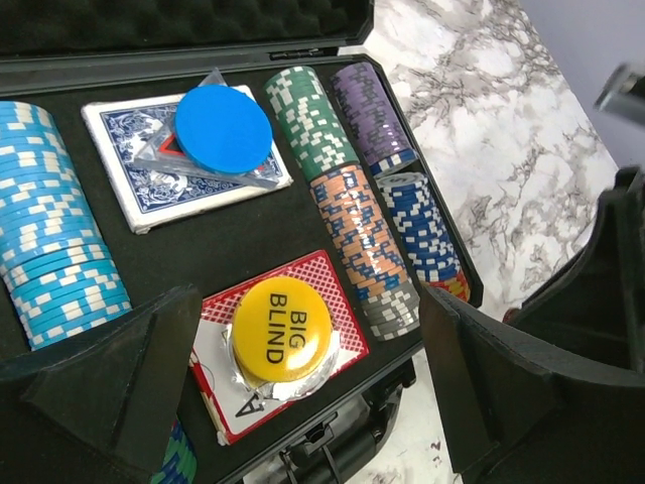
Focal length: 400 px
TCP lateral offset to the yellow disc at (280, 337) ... left 1.4 centimetres
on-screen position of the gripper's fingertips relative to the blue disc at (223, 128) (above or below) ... below
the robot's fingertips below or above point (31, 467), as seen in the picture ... above
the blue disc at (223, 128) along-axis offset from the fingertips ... 9.3 centimetres
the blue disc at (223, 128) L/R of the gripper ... left
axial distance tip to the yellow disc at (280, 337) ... 0.5 centimetres
